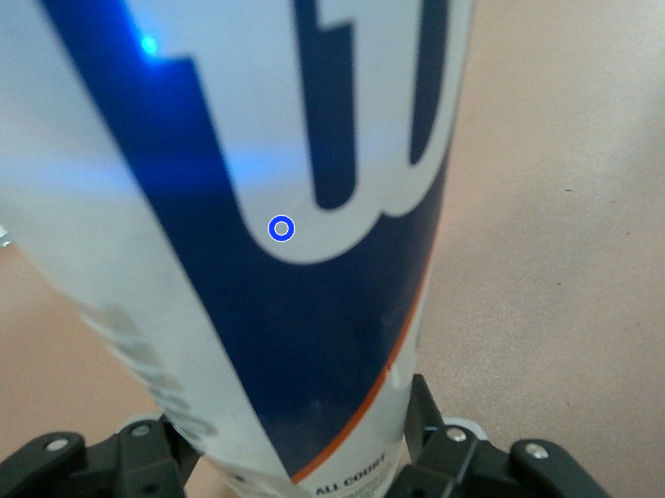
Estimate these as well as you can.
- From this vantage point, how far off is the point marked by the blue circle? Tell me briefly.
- That's 5.2 centimeters.
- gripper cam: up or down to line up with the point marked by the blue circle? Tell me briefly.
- Nudge it up.
